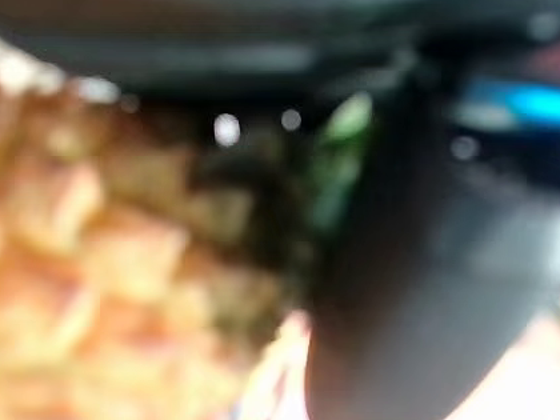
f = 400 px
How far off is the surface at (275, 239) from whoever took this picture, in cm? 7.8
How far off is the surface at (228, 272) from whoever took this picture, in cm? 7.2
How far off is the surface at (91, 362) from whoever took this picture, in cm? 6.5
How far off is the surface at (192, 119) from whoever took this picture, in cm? 8.0
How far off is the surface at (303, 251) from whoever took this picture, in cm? 7.9
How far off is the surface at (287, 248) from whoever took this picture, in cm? 7.8
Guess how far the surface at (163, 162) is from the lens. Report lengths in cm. 7.3
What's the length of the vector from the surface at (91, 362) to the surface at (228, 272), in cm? 2.6
